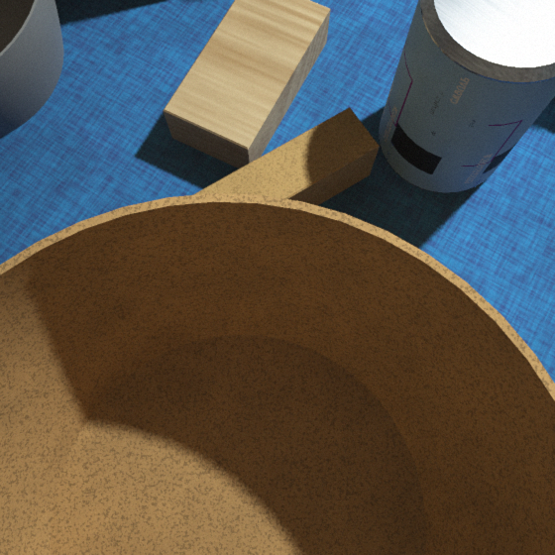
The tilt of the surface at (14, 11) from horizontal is 0 degrees.
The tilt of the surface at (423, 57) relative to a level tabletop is 90 degrees.
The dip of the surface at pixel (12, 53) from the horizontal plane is 87 degrees.
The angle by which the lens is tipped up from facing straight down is 16 degrees.
